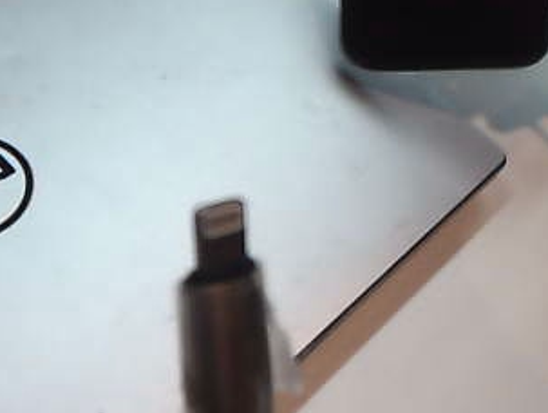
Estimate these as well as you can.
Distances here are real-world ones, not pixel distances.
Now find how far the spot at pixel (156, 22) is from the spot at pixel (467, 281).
Around 156 mm.
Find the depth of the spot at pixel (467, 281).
305 mm, roughly.
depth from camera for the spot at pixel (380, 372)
Looks like 282 mm.
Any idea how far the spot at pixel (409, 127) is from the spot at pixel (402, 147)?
Approximately 10 mm.
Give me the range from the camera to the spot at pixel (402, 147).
It's roughly 311 mm from the lens.
